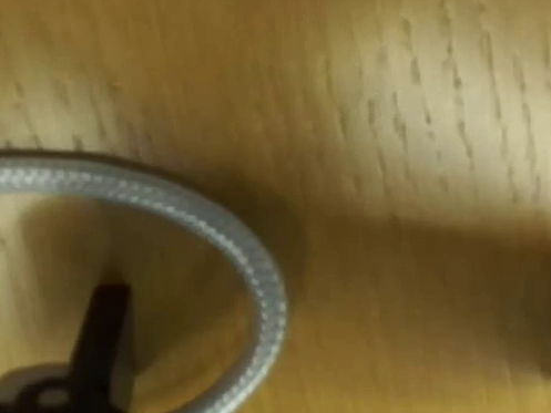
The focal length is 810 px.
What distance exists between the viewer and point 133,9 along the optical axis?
0.463 ft

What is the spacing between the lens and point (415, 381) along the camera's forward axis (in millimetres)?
168

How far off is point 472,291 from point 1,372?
0.094 meters

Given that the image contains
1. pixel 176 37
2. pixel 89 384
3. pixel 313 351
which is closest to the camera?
pixel 89 384

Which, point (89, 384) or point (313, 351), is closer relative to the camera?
point (89, 384)

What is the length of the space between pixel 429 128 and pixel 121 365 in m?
0.070

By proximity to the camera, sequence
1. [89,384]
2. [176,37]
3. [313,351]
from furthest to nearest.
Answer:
[313,351]
[176,37]
[89,384]

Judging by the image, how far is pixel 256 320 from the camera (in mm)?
158

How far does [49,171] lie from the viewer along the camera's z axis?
0.477ft

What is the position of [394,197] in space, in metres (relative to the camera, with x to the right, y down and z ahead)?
(0.022, -0.002, 0.156)

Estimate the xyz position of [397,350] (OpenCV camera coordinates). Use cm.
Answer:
(2.4, 2.9, 16.6)

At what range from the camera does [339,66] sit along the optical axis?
0.148 m

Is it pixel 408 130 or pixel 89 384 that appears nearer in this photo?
pixel 89 384

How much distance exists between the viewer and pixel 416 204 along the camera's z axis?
15.7cm

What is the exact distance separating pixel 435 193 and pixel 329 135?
2.3 centimetres

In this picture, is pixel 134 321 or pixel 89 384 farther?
pixel 134 321

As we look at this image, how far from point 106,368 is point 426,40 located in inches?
3.14

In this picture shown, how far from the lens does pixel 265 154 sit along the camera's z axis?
0.497ft

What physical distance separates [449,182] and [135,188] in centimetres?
5.9

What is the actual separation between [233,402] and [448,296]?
4.7cm

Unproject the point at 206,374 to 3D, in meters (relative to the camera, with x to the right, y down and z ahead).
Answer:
(-0.014, 0.034, 0.163)

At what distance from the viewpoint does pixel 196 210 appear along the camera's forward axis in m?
0.150

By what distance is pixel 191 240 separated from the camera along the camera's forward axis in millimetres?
154
